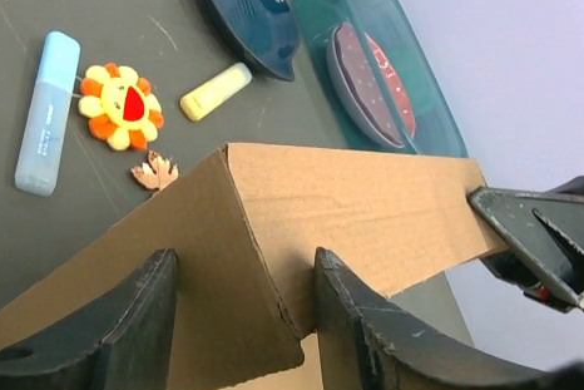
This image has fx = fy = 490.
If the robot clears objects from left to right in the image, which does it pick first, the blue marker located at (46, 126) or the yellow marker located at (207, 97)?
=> The blue marker
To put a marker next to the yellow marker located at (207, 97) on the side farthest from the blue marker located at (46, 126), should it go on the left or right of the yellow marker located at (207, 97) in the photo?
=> Right
